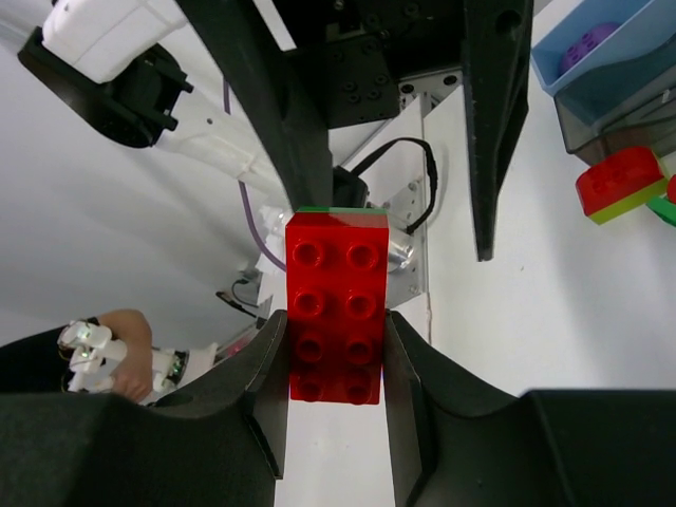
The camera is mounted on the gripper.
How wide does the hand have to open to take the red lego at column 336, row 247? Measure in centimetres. 3.1 centimetres.
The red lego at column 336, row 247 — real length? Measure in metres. 0.066 metres.
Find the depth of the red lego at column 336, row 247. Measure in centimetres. 12.7 centimetres.
